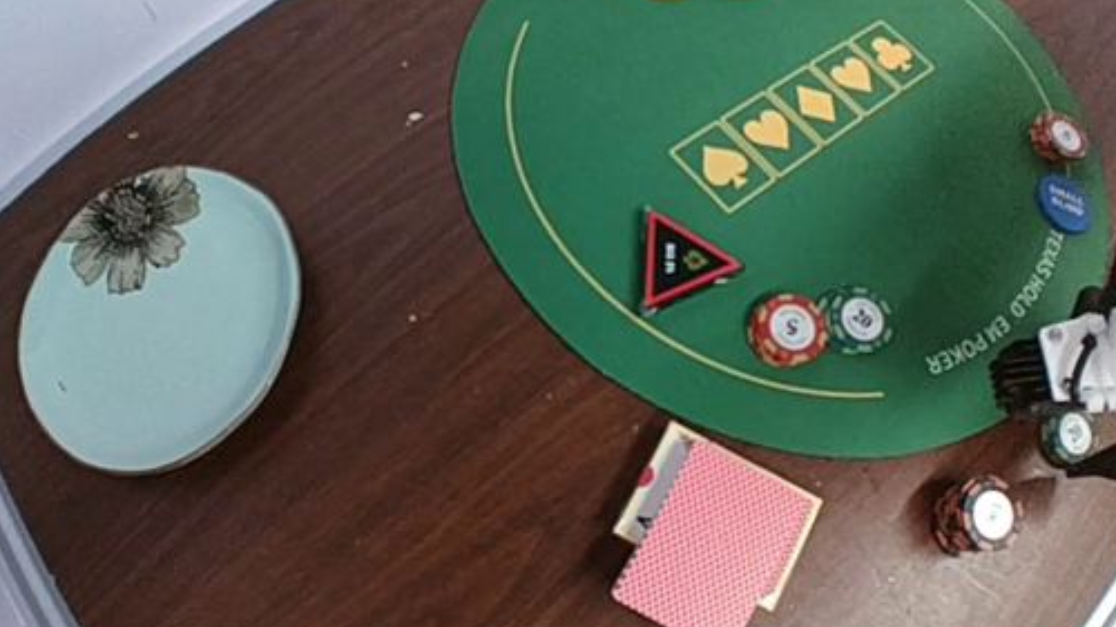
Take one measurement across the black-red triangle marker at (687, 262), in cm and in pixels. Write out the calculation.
True span ≈ 5.6 cm
Endpoints: (643, 262), (739, 262)
Span in the image = 739 - 643 = 96 px
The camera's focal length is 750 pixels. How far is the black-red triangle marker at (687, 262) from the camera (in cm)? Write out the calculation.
Distance = focal length × true span / span in the image = 750 × 5.6 / 96 = 43.8 cm
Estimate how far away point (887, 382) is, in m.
0.415
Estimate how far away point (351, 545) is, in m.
0.378
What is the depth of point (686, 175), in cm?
45.4
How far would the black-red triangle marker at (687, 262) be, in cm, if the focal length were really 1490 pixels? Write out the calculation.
Distance = focal length × true span / span in the image = 1490 × 5.6 / 96 = 86.9 cm
